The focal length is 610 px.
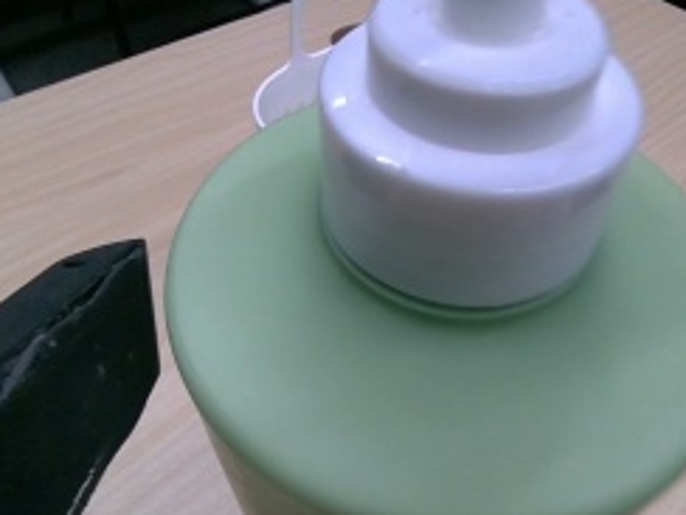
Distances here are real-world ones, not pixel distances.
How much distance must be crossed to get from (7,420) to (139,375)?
0.025 m

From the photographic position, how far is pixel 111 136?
1.299ft

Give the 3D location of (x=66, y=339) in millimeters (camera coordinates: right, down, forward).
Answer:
(-32, 9, 74)

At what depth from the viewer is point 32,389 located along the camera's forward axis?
0.224ft

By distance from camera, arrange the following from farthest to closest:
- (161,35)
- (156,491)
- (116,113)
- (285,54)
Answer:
(161,35), (285,54), (116,113), (156,491)

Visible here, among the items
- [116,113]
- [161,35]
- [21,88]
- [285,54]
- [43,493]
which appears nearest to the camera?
[43,493]

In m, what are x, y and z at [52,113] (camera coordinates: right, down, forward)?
(-0.191, -0.095, 0.414)

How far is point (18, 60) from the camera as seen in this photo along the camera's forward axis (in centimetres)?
162.1

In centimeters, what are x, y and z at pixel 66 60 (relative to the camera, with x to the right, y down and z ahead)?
(-71.6, -51.3, 161.8)

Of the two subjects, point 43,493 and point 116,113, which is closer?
point 43,493

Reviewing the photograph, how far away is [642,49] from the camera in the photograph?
453mm

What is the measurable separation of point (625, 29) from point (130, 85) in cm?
38.6

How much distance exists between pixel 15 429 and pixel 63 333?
12 mm

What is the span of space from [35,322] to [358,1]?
1.615 ft

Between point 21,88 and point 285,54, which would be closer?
point 285,54

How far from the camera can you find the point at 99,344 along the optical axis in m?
0.080

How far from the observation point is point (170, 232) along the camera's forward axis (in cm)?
33.9

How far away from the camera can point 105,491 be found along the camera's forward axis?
25.0 centimetres

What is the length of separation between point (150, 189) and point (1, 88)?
1.352 meters

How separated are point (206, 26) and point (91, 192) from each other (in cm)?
148.9

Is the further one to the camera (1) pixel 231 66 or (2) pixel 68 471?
(1) pixel 231 66

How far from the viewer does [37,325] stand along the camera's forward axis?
0.236ft

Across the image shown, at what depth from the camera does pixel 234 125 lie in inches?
15.78
